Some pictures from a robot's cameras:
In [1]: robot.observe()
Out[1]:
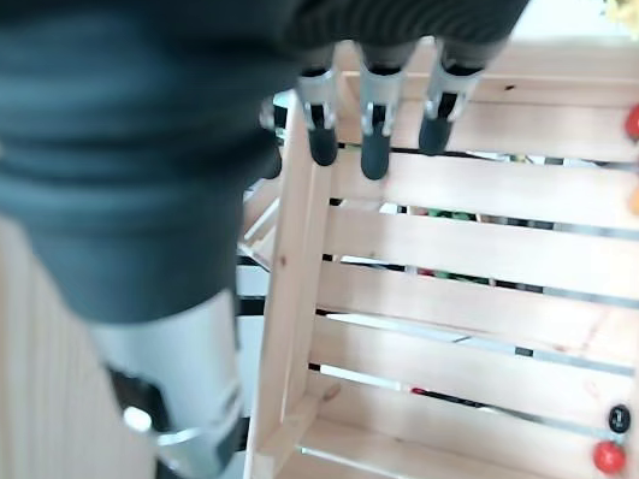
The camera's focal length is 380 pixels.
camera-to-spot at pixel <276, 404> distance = 345mm.
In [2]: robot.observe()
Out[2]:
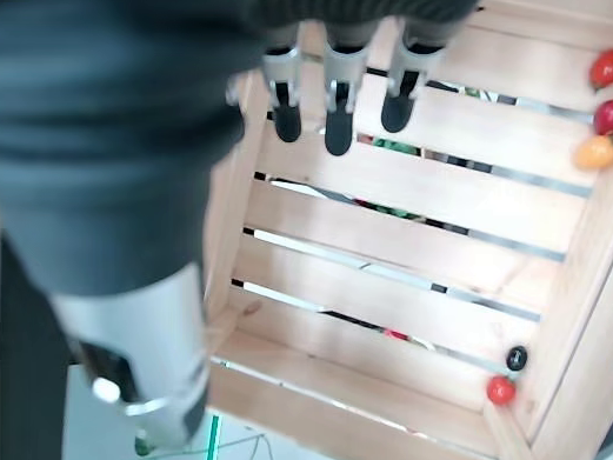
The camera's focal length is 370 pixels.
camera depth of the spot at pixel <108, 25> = 40mm.
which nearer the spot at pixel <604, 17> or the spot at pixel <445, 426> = The spot at pixel <604, 17>.
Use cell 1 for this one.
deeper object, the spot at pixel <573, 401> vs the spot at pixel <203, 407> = The spot at pixel <573, 401>.
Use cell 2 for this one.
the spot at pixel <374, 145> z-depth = 356mm.
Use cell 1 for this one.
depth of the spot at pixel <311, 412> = 392mm.
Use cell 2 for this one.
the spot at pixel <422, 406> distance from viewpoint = 369mm.
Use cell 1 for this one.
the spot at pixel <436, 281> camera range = 379mm.
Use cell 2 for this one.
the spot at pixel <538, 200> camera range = 338mm.
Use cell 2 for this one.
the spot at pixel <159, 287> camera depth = 61mm.
